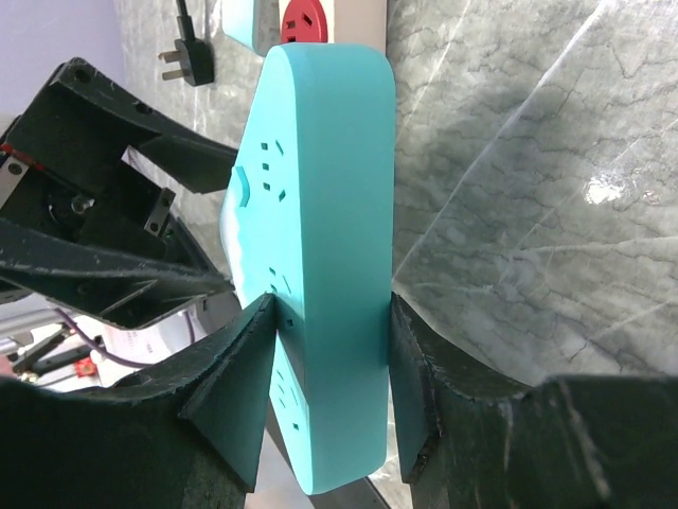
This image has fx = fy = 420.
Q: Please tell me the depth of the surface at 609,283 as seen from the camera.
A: Roughly 13.2 cm.
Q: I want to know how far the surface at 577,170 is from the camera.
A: Roughly 13.2 cm.
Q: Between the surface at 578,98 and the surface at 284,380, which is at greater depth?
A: The surface at 284,380.
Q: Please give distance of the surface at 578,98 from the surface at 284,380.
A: Roughly 13.6 cm.
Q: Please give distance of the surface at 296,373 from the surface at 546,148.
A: Roughly 11.2 cm.
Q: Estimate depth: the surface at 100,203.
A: Roughly 23.7 cm.
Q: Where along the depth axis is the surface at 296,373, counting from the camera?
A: Roughly 13.8 cm.
